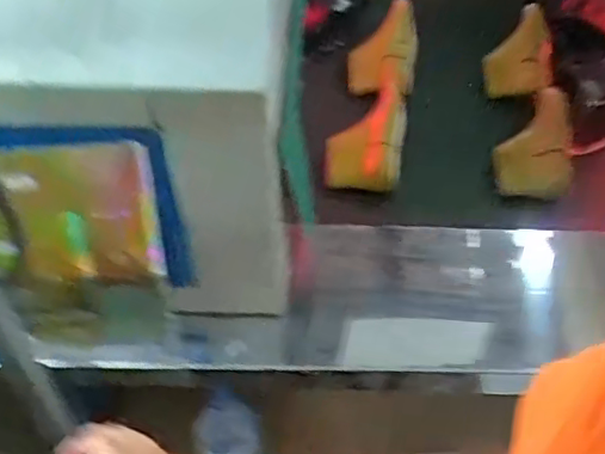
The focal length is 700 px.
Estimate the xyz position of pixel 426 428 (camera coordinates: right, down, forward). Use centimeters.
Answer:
(25.5, 41.3, 141.9)

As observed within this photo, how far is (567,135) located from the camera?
105.3cm

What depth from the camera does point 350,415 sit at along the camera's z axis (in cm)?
140.5

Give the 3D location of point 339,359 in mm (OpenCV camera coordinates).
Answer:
(44, 158, 832)

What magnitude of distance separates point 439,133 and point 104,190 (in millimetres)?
596

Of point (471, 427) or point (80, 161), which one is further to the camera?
point (471, 427)

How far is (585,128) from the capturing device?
1.069m

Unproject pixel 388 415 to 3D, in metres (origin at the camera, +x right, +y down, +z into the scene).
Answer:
(0.175, 0.383, 1.411)

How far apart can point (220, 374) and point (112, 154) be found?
0.311m

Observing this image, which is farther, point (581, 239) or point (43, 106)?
point (581, 239)

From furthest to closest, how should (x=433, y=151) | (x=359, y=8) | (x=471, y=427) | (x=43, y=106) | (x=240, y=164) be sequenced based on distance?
(x=471, y=427) → (x=359, y=8) → (x=433, y=151) → (x=240, y=164) → (x=43, y=106)

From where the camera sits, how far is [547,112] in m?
1.073

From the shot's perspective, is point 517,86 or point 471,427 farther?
point 471,427

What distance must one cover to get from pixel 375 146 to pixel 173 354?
0.430 m

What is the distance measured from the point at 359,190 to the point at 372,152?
61 millimetres

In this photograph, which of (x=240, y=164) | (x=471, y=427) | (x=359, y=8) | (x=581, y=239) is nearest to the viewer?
(x=240, y=164)

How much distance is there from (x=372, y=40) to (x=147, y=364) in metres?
0.699

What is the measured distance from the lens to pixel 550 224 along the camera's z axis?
103.4 cm

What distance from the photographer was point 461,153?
1.100 meters

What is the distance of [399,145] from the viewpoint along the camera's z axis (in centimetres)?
104.2

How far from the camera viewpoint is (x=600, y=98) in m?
1.055

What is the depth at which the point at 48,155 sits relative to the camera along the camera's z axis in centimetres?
66.6

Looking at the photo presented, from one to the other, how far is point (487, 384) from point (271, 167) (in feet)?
1.252
